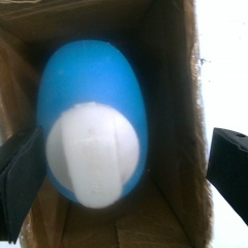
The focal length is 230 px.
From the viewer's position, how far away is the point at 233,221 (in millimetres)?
308

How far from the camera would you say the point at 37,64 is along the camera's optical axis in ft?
0.582

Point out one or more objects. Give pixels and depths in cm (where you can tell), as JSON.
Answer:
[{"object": "bottle", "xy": [92, 84], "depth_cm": 8.2}, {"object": "white cap", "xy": [92, 155]}]

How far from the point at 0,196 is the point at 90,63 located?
5.6 centimetres

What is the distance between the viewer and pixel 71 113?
6.6cm

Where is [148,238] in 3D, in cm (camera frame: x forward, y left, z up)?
(14.0, -1.5, -7.1)

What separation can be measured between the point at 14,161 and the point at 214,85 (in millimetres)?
263

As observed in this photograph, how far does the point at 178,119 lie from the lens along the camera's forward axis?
0.421 feet

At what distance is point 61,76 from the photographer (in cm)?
8.6

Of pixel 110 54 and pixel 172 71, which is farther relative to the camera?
pixel 172 71

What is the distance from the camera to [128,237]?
0.144 metres

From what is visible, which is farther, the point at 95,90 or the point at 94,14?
the point at 94,14

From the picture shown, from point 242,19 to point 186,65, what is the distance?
0.714 ft

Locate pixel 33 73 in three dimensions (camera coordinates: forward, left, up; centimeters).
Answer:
(16.4, 6.8, 3.9)

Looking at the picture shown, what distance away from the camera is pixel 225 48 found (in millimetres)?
276

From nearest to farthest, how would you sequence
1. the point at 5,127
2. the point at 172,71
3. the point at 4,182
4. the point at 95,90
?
the point at 4,182, the point at 95,90, the point at 5,127, the point at 172,71

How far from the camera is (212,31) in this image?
0.890ft

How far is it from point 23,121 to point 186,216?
10.9 centimetres
